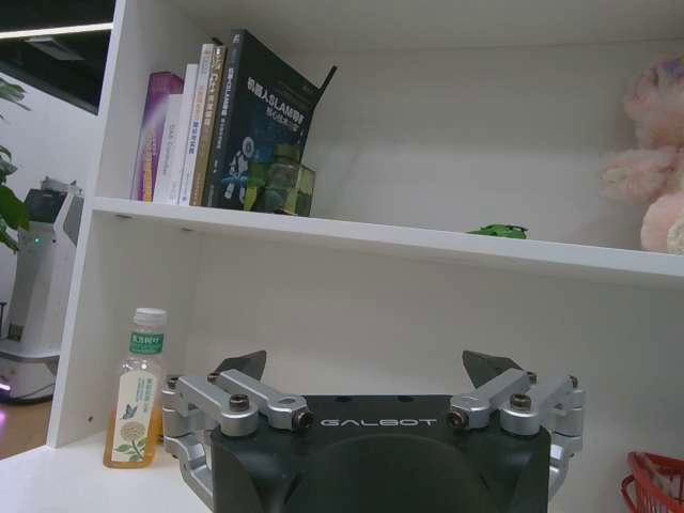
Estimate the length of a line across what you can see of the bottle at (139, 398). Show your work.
Physical span ~ 20.3 cm
Edges: (126, 467), (156, 309)
Apparent span = sqrt((156 - 126)**2 + (467 - 309)**2) = 161 px
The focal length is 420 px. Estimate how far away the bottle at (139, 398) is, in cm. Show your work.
Depth = focal length * physical span / apparent span = 420 * 20.3 / 161 = 53.0 cm
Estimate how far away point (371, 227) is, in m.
0.441
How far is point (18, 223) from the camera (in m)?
2.141
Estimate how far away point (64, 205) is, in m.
2.457
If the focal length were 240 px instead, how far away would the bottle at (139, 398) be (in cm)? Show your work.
Depth = focal length * physical span / apparent span = 240 * 20.3 / 161 = 30.3 cm
